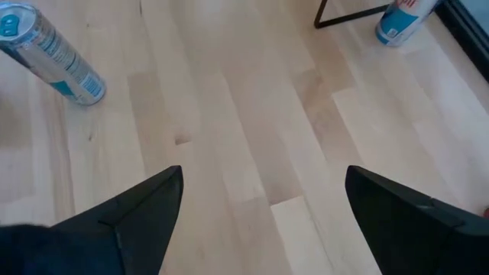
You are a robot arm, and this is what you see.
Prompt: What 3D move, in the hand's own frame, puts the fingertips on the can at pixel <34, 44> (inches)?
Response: 8.7in left, then 2.2in up, then 6.6in forward.

